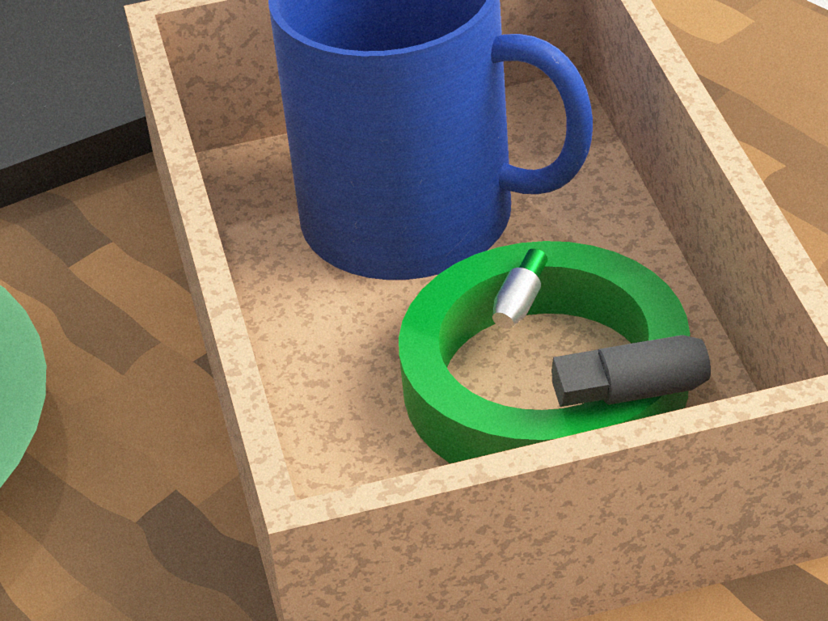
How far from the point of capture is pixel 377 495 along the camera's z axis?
0.653 meters

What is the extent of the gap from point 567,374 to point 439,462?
62 millimetres

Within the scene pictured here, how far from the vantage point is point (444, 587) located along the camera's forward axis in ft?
2.233

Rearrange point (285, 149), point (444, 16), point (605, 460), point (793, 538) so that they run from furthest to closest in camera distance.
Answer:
point (285, 149) → point (444, 16) → point (793, 538) → point (605, 460)

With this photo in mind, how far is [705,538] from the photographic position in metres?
0.697

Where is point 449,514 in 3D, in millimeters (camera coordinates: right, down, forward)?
(11, 63, 659)

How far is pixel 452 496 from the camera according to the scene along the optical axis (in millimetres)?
654

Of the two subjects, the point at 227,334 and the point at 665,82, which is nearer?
the point at 227,334

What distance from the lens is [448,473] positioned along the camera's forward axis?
65.8 centimetres

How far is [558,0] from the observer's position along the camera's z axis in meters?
0.902

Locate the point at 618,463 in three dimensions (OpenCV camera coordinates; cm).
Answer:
(6.3, 4.8, 66.3)

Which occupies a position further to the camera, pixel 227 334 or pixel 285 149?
pixel 285 149

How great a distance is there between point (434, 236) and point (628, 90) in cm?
10.5

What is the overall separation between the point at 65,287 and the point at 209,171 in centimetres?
8.5

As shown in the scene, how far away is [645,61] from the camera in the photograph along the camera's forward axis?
0.825m

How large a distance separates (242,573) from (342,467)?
0.056 meters

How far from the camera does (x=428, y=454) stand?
764mm
